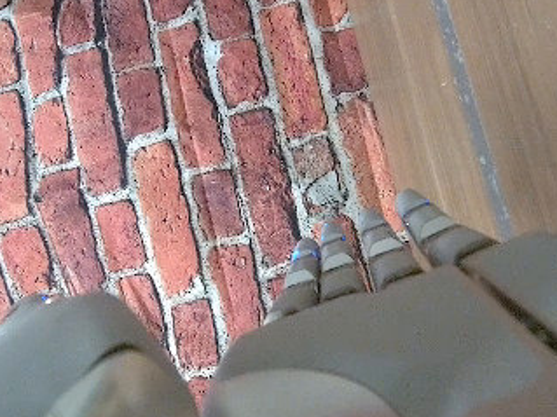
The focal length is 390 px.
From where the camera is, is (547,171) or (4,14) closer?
(547,171)

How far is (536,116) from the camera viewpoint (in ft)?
0.586

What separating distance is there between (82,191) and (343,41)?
39.1cm

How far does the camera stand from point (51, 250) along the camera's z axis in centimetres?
52.0

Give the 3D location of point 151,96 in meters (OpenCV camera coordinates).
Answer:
(-0.168, -0.136, 0.510)

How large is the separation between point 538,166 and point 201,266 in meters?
0.399

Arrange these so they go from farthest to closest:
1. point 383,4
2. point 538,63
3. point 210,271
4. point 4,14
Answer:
point 4,14 → point 210,271 → point 383,4 → point 538,63

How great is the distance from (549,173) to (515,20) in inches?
2.63

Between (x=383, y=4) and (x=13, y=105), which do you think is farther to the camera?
(x=13, y=105)

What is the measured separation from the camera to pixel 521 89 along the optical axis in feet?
0.610

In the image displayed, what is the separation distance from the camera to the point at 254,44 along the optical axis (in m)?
0.520

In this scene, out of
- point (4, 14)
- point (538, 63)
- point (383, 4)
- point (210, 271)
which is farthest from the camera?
point (4, 14)

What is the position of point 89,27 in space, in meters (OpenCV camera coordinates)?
(-0.261, -0.232, 0.535)

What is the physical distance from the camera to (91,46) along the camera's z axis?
531 mm

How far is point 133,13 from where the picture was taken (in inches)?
20.93

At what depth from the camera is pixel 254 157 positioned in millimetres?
504

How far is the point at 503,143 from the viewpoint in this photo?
213 mm

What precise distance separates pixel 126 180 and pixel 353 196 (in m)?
0.294

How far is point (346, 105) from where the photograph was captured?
511 mm

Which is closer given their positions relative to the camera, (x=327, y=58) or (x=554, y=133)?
(x=554, y=133)

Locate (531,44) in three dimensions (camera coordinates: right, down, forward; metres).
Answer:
(0.111, -0.066, 0.170)

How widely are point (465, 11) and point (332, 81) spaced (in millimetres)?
303

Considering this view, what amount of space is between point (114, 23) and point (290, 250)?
37.4 cm
